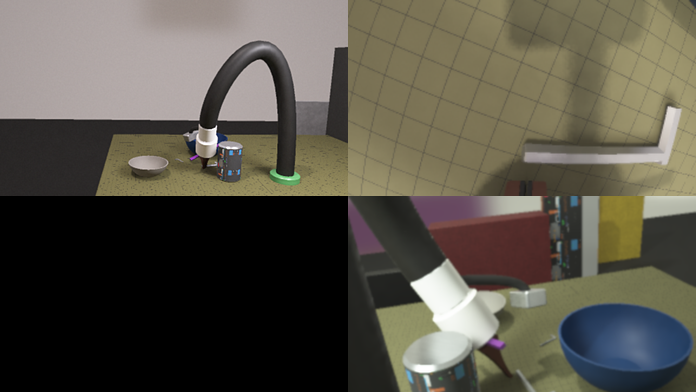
Query: how far is the hex key at (609,151) from pixel (431,181) in real life
a) 2.8 inches
b) 4.5 inches
Result: a
Query: how far is pixel (538,66) from pixel (537,7) in real life
a) 1.8 inches
b) 0.8 inches
Result: b
Query: how far is pixel (675,14) from pixel (620,118) in real life
a) 4.1 inches
b) 7.6 inches
c) 2.2 inches
Result: c
Query: how far is pixel (624,134) from pixel (553,67) in real life
a) 1.8 inches
b) 3.6 inches
Result: a
Query: From this vantage point, how far off is the hex key at (609,151)?
a) 6.4 inches
b) 2.3 inches
c) 3.9 inches
Result: c
Query: Camera-to-pixel (675,14) range?
a) 1.7 inches
b) 3.8 inches
c) 8.4 inches
d) 0.8 inches
Result: b
Query: Let me know the depth of pixel (624,134).
a) 8.9 inches
b) 1.9 inches
c) 4.1 inches
d) 19.3 inches
Result: c
Query: Estimate the distance from the camera to pixel (620,118).
a) 4.0 inches
b) 8.0 inches
Result: a
